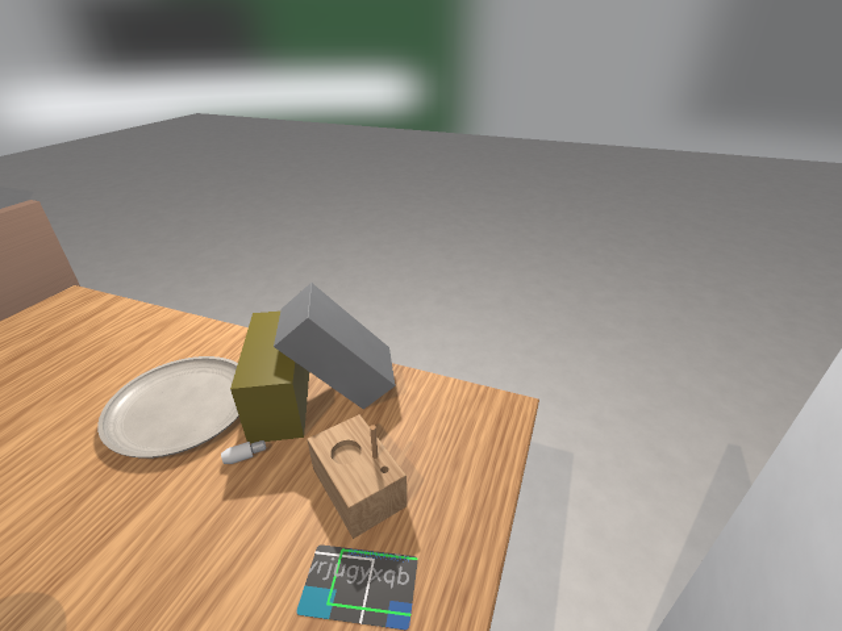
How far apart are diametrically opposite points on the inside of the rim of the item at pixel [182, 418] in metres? About 0.15 meters
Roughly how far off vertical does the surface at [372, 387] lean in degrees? About 0°
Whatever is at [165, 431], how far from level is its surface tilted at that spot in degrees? About 0°
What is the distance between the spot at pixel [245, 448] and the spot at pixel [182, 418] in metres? About 0.11 meters
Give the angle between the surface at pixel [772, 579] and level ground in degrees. About 90°
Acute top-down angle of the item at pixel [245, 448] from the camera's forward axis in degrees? About 65°
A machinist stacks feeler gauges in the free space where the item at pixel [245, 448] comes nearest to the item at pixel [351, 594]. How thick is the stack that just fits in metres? About 0.12 meters
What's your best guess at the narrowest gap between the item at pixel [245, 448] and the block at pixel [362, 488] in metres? About 0.06 meters
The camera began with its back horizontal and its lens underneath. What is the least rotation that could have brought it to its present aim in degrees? About 57°
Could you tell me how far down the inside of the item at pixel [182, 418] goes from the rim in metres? About 0.01 meters
